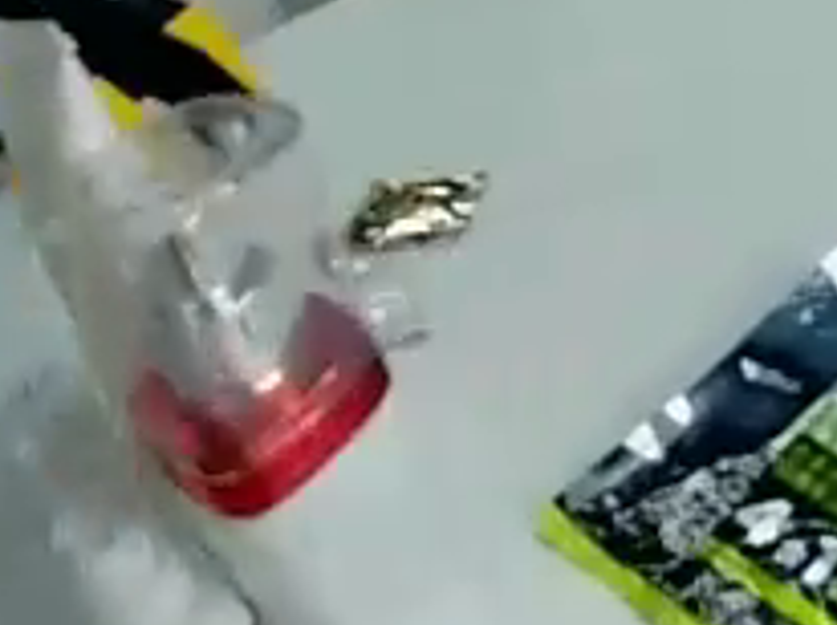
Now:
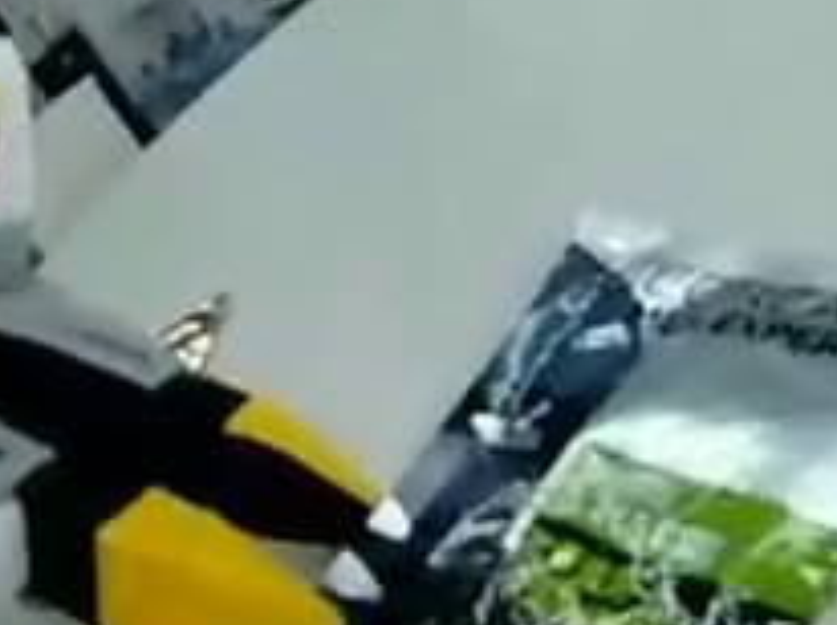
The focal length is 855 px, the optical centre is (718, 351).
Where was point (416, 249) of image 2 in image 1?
[681, 213]
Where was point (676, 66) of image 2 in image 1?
out of view
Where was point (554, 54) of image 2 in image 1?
[796, 97]
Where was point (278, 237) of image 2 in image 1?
[532, 147]
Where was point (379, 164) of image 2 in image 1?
[635, 125]
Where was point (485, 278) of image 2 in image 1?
[747, 260]
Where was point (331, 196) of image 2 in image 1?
[587, 134]
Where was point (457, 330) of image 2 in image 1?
[723, 289]
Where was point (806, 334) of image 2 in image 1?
out of view
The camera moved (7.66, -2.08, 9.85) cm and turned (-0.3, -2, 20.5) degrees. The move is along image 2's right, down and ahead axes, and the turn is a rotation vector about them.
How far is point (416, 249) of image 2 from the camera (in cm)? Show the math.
In image 1: (681, 213)
Lens distortion: too large to triangulate
Depth: about 27.1 cm
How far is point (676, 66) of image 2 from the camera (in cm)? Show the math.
In image 1: out of view, so can't triangulate
Depth: about 29.6 cm
